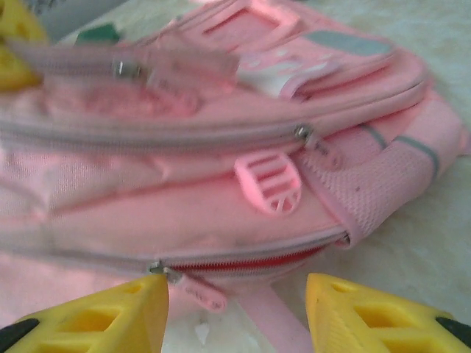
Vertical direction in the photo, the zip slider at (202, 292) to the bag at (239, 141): up.
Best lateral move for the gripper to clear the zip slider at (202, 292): right.
